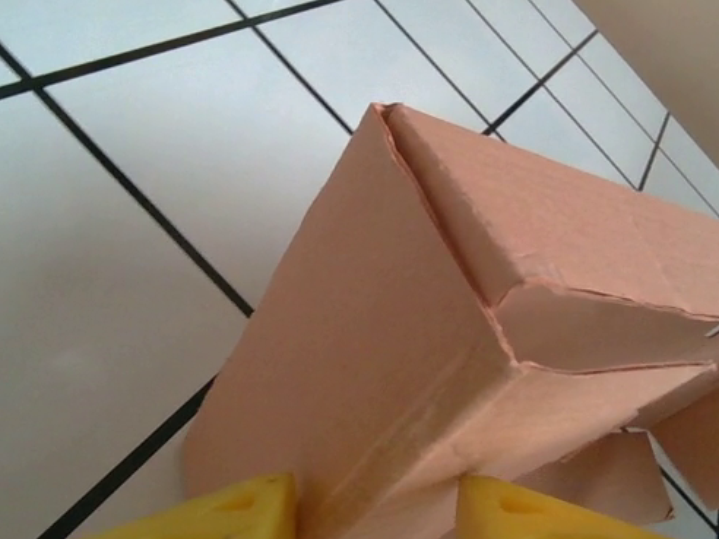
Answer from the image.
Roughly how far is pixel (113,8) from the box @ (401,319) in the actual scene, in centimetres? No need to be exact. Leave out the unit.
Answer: 19
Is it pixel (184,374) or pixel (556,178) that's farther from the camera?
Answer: pixel (184,374)
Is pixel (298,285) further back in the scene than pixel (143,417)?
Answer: Nope.
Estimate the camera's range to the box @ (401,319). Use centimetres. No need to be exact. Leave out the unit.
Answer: 7
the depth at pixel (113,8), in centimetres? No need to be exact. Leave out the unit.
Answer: 20
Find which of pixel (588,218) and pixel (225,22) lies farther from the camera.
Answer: pixel (225,22)
